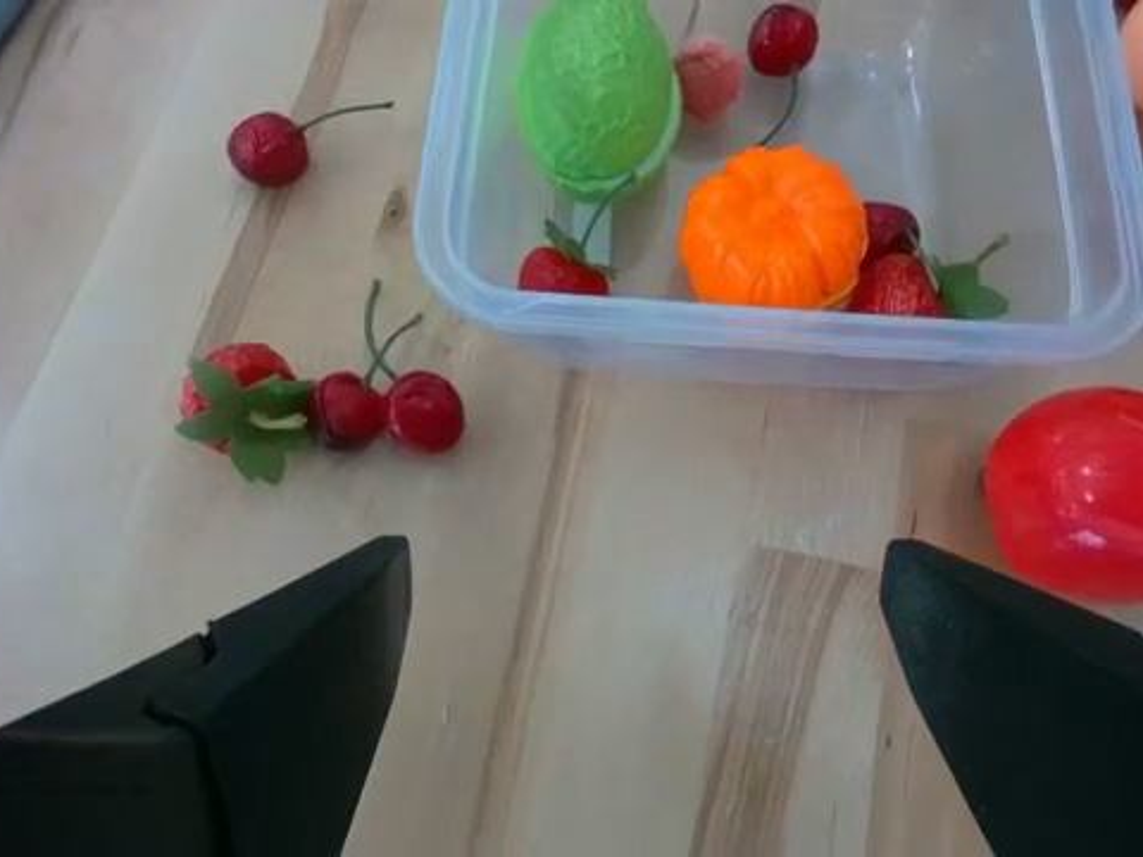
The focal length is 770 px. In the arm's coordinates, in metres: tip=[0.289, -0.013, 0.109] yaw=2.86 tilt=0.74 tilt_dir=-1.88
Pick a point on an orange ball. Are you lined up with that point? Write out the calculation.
Orange ball: at (770, 227)
Going straight down, the gripper lands at: (608, 659)
Offset right in the picture ~ 0.042 m
Offset up in the picture ~ 0.107 m
Picture right, in the arm's axes = (cos(yaw), sin(yaw)) = (cos(2.86), sin(2.86)) = (-0.961, 0.278)
Picture up, in the arm's axes = (-sin(yaw), cos(yaw)) = (-0.278, -0.961)
Move = offset right * picture right + offset up * picture up = 0.042 * (-0.961, 0.278) + 0.107 * (-0.278, -0.961) = (-0.070, -0.091) m
New position = tip + move = (0.289, -0.013) + (-0.070, -0.091) = (0.219, -0.104) m
Length of the move = sqrt((-0.070)**2 + (-0.091)**2) = 0.115 m
Lined up (within 0.02 m)? 0.115 >= 0.02, so no
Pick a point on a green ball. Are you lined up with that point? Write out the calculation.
Green ball: at (598, 84)
Going straight down, the gripper lands at: (608, 659)
Offset right in the picture ~ -0.004 m
Offset up in the picture ~ 0.147 m
Picture right, in the arm's axes = (cos(yaw), sin(yaw)) = (cos(2.86), sin(2.86)) = (-0.961, 0.278)
Picture up, in the arm's axes = (-sin(yaw), cos(yaw)) = (-0.278, -0.961)
Move = offset right * picture right + offset up * picture up = -0.004 * (-0.961, 0.278) + 0.147 * (-0.278, -0.961) = (-0.037, -0.142) m
New position = tip + move = (0.289, -0.013) + (-0.037, -0.142) = (0.252, -0.155) m
Length of the move = sqrt((-0.037)**2 + (-0.142)**2) = 0.147 m
Lined up (within 0.02 m)? 0.147 >= 0.02, so no
